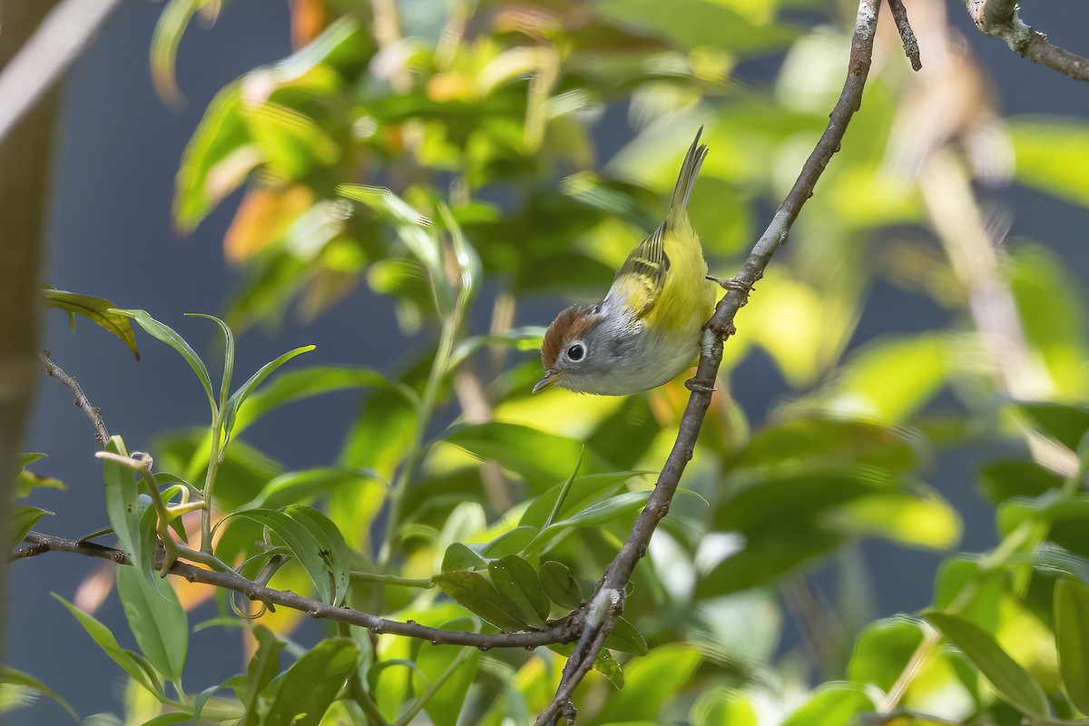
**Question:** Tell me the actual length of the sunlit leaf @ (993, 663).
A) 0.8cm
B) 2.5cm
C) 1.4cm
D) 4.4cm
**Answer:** D)

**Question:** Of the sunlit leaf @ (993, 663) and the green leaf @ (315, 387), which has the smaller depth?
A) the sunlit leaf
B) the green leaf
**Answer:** A)

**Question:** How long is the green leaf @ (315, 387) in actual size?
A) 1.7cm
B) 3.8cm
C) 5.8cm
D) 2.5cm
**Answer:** C)

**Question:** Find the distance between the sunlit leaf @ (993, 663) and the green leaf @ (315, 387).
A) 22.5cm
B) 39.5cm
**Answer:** A)

